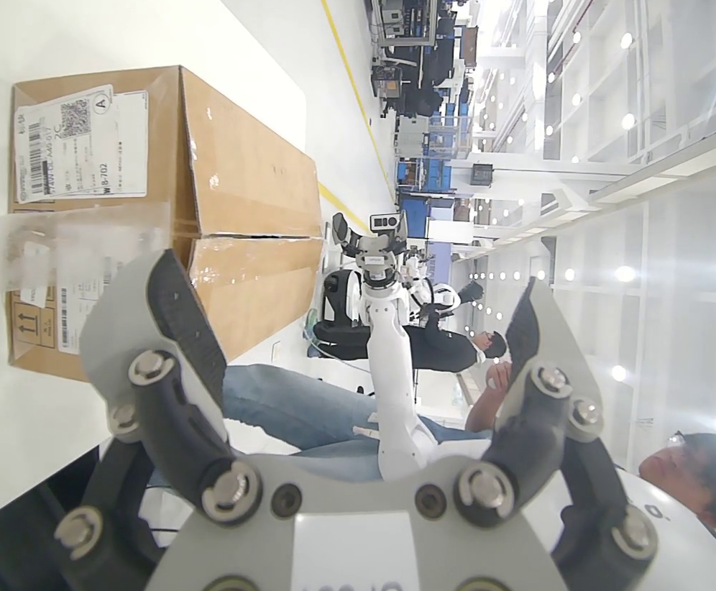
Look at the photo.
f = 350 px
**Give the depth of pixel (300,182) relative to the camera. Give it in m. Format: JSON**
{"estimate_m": 0.431}

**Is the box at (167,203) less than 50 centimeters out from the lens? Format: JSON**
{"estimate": true}

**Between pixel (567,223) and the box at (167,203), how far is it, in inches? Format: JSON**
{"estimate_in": 300.8}

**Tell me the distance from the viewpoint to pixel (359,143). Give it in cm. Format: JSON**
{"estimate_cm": 427.7}

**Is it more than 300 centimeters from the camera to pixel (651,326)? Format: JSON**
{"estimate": true}

